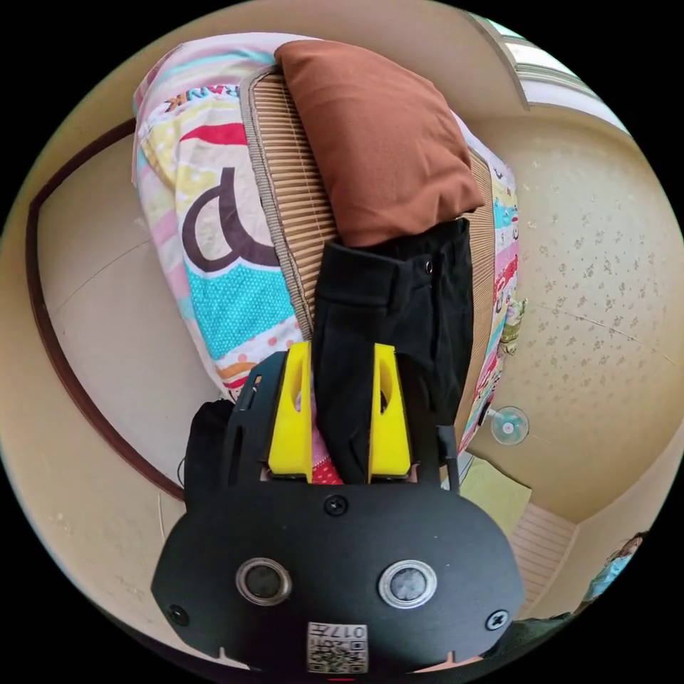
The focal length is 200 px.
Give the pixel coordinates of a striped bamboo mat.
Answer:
[284, 157]

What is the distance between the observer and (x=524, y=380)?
1310 mm

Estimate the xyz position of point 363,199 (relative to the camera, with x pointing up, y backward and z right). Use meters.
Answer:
(0.143, -0.161, 0.018)

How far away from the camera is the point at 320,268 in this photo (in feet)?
0.659

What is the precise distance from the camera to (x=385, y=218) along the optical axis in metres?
0.173

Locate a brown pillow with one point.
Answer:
(377,135)

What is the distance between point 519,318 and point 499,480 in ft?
6.552

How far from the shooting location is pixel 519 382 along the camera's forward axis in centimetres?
135.0

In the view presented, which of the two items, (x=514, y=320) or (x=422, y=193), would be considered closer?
(x=422, y=193)

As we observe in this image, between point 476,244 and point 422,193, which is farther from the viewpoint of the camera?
point 476,244

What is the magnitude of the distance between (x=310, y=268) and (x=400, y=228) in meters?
0.104

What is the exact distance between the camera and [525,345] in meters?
1.194

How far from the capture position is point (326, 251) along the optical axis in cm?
19.4

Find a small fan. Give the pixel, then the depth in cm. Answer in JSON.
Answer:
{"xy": [507, 427], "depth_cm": 129.4}

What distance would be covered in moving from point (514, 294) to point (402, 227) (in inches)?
58.55

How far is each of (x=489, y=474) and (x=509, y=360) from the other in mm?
1505

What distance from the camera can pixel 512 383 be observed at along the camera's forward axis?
55.62 inches

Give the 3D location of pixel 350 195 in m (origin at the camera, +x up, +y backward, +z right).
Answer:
(0.148, -0.160, 0.007)

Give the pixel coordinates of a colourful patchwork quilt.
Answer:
[220,235]

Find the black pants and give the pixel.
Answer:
(398, 306)

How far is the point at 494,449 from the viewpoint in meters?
1.809

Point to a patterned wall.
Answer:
(605,271)

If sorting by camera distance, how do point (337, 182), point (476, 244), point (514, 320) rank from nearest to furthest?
point (337, 182), point (476, 244), point (514, 320)
